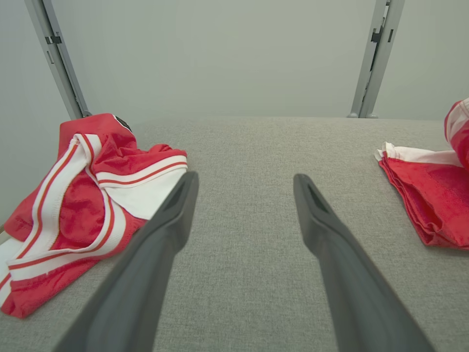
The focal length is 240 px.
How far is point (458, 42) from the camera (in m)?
0.675
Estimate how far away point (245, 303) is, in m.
0.187
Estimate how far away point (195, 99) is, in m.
0.834
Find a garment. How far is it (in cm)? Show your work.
Position in the image: (107, 185)
Opposite edges: (21, 317), (132, 133)
Size in pixels = √((132 − 21)² + (317 − 133)²) = 215 px
Real size ≈ 21.5 cm
Distance from the camera = focal length × real size / size in pixels = 240 × 21.5 / 215 = 24.0 cm
